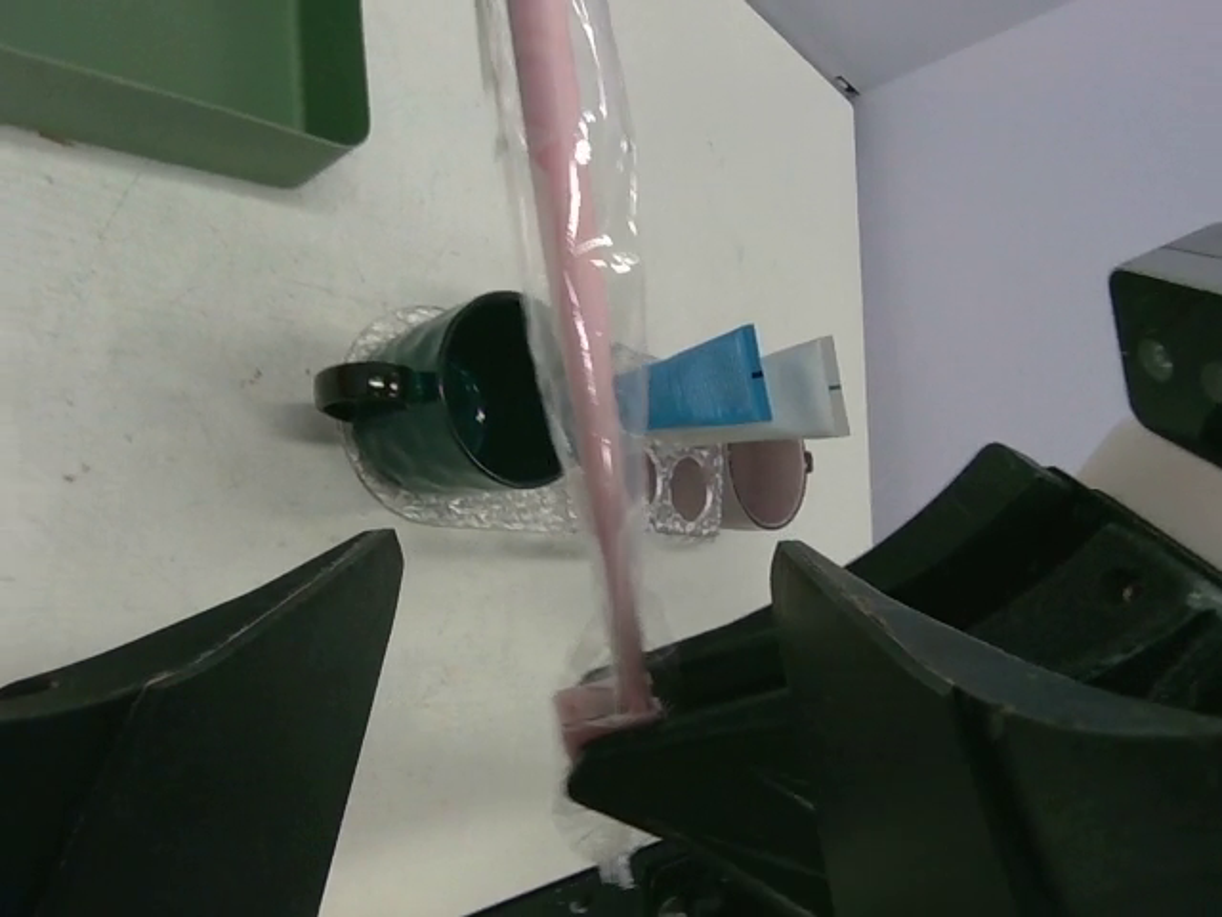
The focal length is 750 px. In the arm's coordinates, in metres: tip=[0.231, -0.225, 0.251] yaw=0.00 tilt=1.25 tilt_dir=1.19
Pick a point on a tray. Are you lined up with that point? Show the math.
Tray: pixel (249, 90)
Going straight down, the gripper lands at: (581, 553)
Offset right in the image ≈ 0.003 m
Offset up in the image ≈ 0.221 m
Image right, in the arm's axes = (cos(yaw), sin(yaw)) = (cos(0.00), sin(0.00)) = (1.000, 0.000)
Image up, in the arm's axes = (-sin(yaw), cos(yaw)) = (0.000, 1.000)
Move = offset right * image right + offset up * image up = 0.003 * (1.000, 0.000) + 0.221 * (0.000, 1.000) = (0.003, 0.221) m
New position = tip + move = (0.231, -0.225) + (0.003, 0.221) = (0.234, -0.004) m
Length of the move = sqrt(0.003^2 + 0.221^2) = 0.221 m
Lined up (within 0.02 m)? 0.221 >= 0.02, so no
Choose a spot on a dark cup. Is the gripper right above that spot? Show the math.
Dark cup: pixel (447, 419)
Going straight down, the gripper lands at: (581, 553)
Offset right in the image ≈ 0.066 m (as if seen from straight overhead; perspective puts the point's pixel left of the landing spot)
Offset up in the image ≈ 0.064 m
Image right, in the arm's axes = (cos(yaw), sin(yaw)) = (cos(0.00), sin(0.00)) = (1.000, 0.000)
Image up, in the arm's axes = (-sin(yaw), cos(yaw)) = (0.000, 1.000)
Move = offset right * image right + offset up * image up = 0.066 * (1.000, 0.000) + 0.064 * (0.000, 1.000) = (0.066, 0.064) m
New position = tip + move = (0.231, -0.225) + (0.066, 0.064) = (0.297, -0.161) m
Length of the move = sqrt(0.066^2 + 0.064^2) = 0.092 m
Lined up (within 0.02 m)? 0.092 >= 0.02, so no
